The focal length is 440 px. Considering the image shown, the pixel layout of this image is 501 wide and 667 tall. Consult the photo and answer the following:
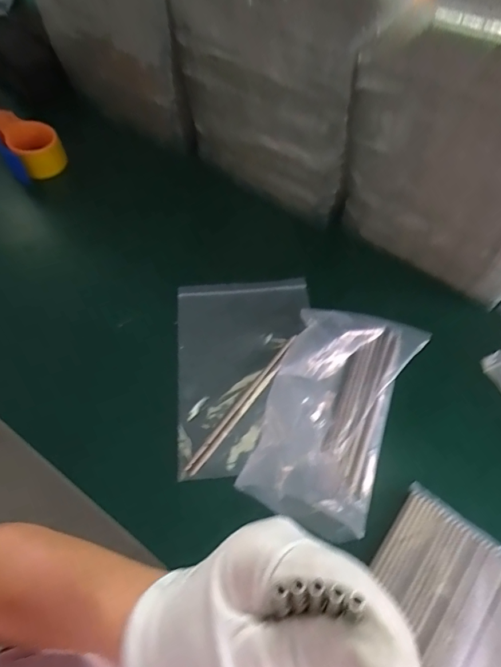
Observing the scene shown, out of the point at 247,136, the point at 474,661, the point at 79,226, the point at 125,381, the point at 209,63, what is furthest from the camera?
the point at 125,381

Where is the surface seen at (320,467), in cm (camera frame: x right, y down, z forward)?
(8.8, 16.7, 53.1)

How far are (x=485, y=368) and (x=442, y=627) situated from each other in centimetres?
33.9

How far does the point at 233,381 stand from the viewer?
0.613 m

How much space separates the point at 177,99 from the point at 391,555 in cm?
71.6

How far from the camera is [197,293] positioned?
67.9 cm

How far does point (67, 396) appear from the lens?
121.8cm

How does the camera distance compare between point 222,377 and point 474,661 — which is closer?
point 474,661

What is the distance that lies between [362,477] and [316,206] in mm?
444

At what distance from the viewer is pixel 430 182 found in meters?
0.556

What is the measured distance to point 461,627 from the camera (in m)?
0.443

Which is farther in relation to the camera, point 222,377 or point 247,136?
point 247,136

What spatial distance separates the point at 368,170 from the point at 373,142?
0.044 meters

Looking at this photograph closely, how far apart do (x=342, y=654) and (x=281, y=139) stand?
0.656 meters

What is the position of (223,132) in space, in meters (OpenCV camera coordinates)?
(-0.040, -0.312, 0.708)

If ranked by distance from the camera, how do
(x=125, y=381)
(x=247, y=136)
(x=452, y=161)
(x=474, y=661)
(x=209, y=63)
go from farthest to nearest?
(x=125, y=381), (x=247, y=136), (x=209, y=63), (x=452, y=161), (x=474, y=661)

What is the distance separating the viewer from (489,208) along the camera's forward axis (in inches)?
20.83

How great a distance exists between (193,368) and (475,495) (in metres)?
0.481

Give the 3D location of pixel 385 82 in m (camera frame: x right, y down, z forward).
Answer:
(0.153, -0.281, 0.501)

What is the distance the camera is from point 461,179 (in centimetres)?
52.5

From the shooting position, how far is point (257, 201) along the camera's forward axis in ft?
2.695

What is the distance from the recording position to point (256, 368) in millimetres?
621

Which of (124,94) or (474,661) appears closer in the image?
(474,661)
